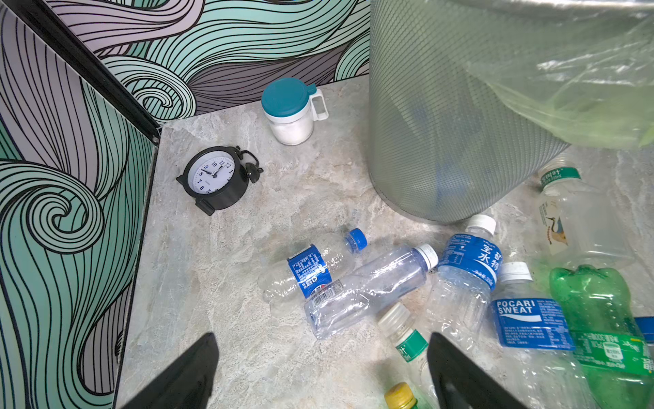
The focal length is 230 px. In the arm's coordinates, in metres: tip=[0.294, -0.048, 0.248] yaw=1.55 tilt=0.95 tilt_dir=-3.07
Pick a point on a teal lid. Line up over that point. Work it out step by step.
Teal lid: at (290, 113)
Where the gripper would land: (344, 338)
Offset right in the image ~ -0.070 m
Offset up in the image ~ 0.314 m
Image right, in the arm's axes = (cos(yaw), sin(yaw)) = (cos(1.55), sin(1.55)) = (0.021, 1.000)
Image up, in the arm's axes = (-sin(yaw), cos(yaw)) = (-1.000, 0.021)
Move = offset right * image right + offset up * image up = -0.070 * (0.021, 1.000) + 0.314 * (-1.000, 0.021) = (-0.315, -0.063) m
New position = tip + move = (0.294, -0.048) + (-0.315, -0.063) = (-0.021, -0.111) m
Length of the move = sqrt((-0.315)**2 + (-0.063)**2) = 0.321 m
Already lined up (within 0.02 m)? 0.321 >= 0.02, so no
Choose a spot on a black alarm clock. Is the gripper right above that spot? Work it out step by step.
Black alarm clock: at (214, 176)
Where the gripper would land: (344, 338)
Offset right in the image ~ -0.218 m
Offset up in the image ~ 0.243 m
Image right, in the arm's axes = (cos(yaw), sin(yaw)) = (cos(1.55), sin(1.55)) = (0.021, 1.000)
Image up, in the arm's axes = (-sin(yaw), cos(yaw)) = (-1.000, 0.021)
Move = offset right * image right + offset up * image up = -0.218 * (0.021, 1.000) + 0.243 * (-1.000, 0.021) = (-0.248, -0.213) m
New position = tip + move = (0.294, -0.048) + (-0.248, -0.213) = (0.046, -0.261) m
Length of the move = sqrt((-0.248)**2 + (-0.213)**2) = 0.327 m
Lined up (within 0.02 m)? 0.327 >= 0.02, so no
